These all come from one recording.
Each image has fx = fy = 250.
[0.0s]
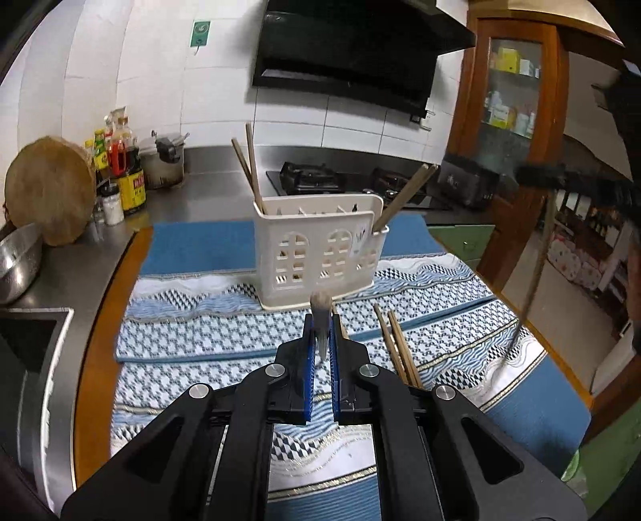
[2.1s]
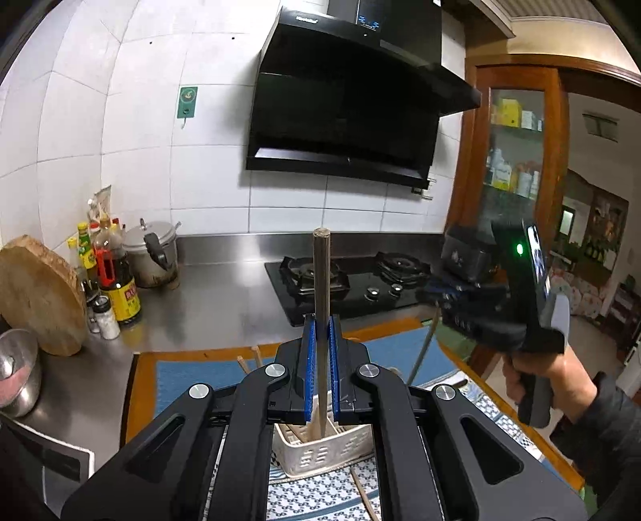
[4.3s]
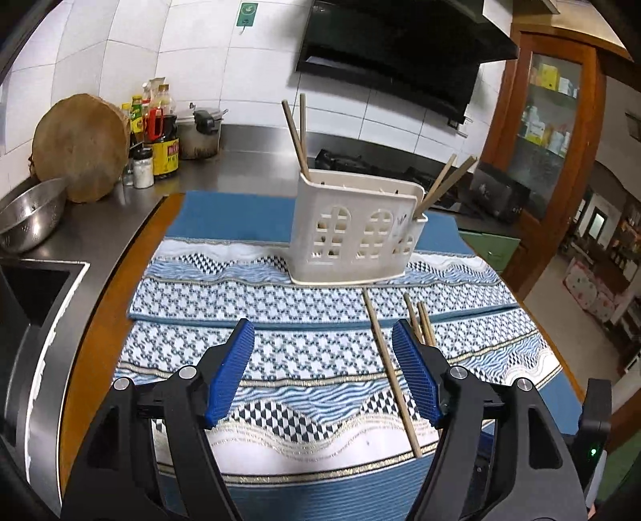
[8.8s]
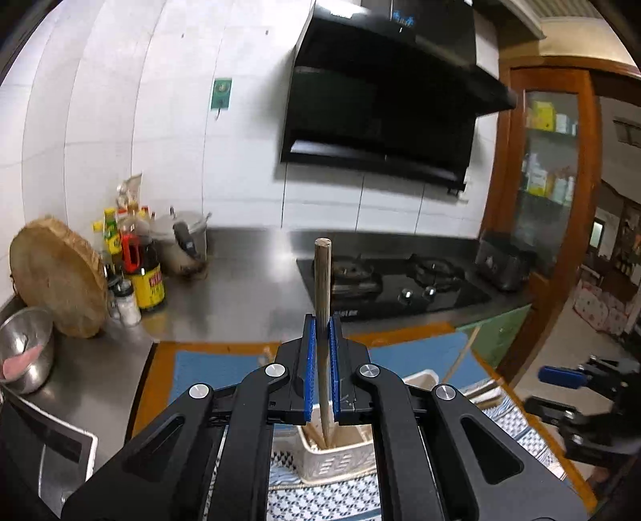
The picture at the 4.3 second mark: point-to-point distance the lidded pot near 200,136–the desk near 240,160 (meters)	0.19
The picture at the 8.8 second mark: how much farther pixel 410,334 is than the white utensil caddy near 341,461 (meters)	0.40
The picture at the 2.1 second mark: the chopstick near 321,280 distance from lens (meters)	0.10
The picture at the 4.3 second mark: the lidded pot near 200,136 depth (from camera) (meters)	0.71
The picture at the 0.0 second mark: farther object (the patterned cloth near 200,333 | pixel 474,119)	pixel 474,119
